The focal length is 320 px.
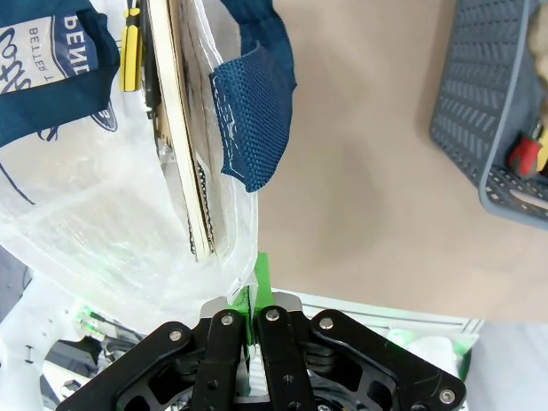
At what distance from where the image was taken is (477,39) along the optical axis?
0.193m

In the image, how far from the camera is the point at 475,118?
195mm

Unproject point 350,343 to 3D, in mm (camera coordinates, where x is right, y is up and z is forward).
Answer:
(24, -43, 92)

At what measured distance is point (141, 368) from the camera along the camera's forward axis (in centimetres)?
8.4

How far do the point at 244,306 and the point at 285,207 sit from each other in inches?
9.43

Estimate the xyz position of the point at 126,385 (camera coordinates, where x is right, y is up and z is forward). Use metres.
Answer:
(-0.043, -0.053, 0.077)

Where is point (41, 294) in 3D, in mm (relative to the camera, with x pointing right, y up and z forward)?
(-494, -188, 535)

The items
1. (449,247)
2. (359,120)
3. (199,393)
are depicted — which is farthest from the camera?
(449,247)

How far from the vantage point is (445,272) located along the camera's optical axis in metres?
0.373

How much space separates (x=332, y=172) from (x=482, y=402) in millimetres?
738

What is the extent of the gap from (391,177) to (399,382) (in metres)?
0.281

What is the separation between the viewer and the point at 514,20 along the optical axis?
135 millimetres

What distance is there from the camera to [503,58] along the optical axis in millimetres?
155

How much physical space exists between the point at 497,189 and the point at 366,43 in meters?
0.180

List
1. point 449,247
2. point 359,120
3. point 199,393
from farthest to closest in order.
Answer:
point 449,247 > point 359,120 > point 199,393

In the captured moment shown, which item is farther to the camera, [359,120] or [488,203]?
[359,120]

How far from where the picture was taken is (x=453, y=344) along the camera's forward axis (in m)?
0.600

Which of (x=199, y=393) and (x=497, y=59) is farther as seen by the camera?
(x=497, y=59)

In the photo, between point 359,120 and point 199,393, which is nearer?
point 199,393

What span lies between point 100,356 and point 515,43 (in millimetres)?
992

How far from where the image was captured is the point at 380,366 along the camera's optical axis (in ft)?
0.269

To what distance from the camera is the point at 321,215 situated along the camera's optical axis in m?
0.355

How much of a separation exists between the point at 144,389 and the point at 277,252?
11.86 inches
